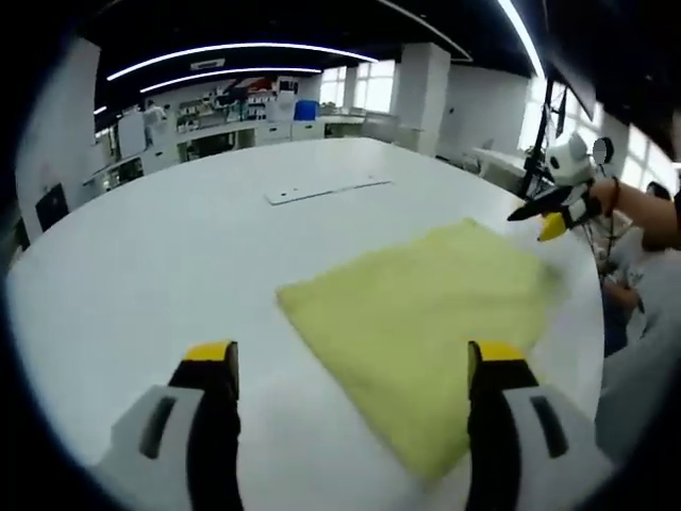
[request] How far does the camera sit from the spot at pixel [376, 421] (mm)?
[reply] 123 mm
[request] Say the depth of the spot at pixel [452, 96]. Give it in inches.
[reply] 154.1 in
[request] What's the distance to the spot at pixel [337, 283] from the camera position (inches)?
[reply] 9.1 in
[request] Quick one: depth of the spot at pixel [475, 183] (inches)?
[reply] 25.6 in
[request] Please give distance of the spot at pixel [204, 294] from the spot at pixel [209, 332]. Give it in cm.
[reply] 5.2 cm
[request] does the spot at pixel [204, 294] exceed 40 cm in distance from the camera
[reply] No
